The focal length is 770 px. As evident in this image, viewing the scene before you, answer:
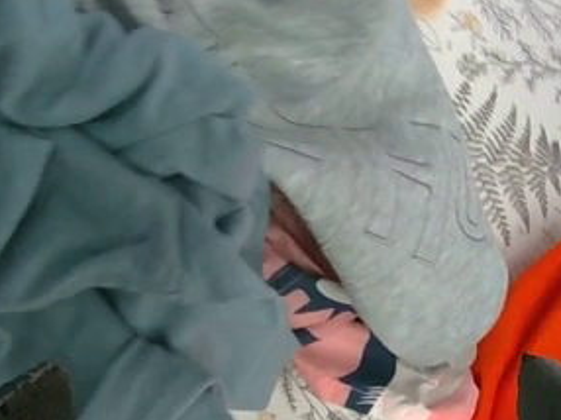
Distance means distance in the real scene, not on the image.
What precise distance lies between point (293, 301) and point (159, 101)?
168 mm

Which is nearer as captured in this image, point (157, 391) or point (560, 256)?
point (157, 391)

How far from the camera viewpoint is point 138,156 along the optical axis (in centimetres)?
22.6

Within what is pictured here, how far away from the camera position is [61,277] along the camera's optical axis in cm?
22.3

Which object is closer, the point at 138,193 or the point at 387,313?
the point at 138,193

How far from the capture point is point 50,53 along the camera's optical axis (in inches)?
8.39

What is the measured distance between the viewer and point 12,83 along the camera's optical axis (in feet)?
0.71

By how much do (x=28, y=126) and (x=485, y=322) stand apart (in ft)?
0.75

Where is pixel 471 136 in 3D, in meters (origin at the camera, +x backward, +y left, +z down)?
(-0.481, -0.119, -0.045)

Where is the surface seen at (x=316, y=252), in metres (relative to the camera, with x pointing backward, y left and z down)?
(-0.363, -0.017, 0.020)

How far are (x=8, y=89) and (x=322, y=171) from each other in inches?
5.03

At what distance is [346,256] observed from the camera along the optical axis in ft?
1.02

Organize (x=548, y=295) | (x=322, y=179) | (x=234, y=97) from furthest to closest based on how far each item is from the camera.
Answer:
(x=548, y=295) → (x=322, y=179) → (x=234, y=97)

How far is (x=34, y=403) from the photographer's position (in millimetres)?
128

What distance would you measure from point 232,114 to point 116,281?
5.8 cm

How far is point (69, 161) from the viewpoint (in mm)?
233

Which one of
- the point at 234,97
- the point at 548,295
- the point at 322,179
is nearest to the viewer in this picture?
the point at 234,97

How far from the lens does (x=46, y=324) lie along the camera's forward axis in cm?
23.9

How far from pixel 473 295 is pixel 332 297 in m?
0.07

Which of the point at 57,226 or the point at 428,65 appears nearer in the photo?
the point at 57,226

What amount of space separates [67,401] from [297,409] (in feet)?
0.90

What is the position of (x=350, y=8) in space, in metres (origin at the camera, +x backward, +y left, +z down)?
(-0.309, -0.028, -0.078)

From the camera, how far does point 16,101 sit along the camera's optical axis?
0.22m
